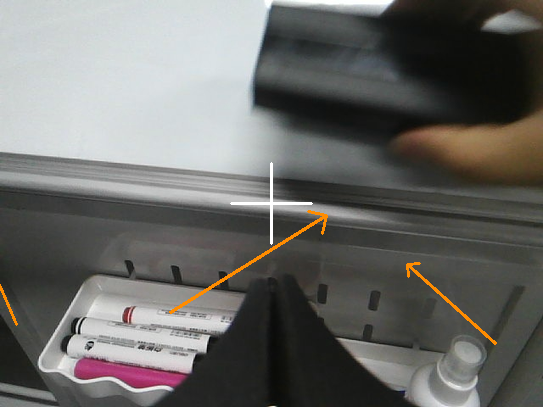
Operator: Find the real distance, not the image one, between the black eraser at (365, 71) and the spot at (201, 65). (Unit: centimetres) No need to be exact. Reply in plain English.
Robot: The estimated distance from the spot at (201, 65) to the black eraser at (365, 71) is 12 cm.
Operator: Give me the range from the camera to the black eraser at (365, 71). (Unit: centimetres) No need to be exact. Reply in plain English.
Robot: The camera sees the black eraser at (365, 71) at a depth of 16 cm.
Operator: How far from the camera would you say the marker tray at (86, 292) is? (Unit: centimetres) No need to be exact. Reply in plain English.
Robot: In camera coordinates, the marker tray at (86, 292) has a depth of 34 cm.
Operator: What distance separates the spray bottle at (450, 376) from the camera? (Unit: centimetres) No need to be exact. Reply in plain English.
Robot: The image puts the spray bottle at (450, 376) at a depth of 26 cm.
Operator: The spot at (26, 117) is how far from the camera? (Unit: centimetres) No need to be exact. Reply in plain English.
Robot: The spot at (26, 117) sits 25 cm from the camera.
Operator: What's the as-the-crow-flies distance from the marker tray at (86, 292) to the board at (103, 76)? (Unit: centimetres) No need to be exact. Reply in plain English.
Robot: The actual distance between the marker tray at (86, 292) and the board at (103, 76) is close to 19 cm.
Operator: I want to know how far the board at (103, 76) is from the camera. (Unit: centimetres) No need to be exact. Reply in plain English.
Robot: The board at (103, 76) appears at a camera distance of 25 cm.
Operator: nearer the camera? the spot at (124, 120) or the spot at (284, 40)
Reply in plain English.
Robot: Between the spot at (124, 120) and the spot at (284, 40), the one closer to the camera is the spot at (284, 40).
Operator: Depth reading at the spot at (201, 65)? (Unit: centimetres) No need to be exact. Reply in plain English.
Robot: In this image, the depth of the spot at (201, 65) is roughly 24 cm.
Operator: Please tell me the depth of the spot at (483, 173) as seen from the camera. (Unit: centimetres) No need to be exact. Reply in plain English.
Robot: The estimated depth of the spot at (483, 173) from the camera is 14 cm.
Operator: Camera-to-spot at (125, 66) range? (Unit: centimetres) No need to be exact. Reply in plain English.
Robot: The z-distance from the camera to the spot at (125, 66) is 25 cm.
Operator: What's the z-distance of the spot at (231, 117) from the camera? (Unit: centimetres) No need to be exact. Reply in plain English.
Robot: Along the camera's viewing axis, the spot at (231, 117) is 24 cm out.
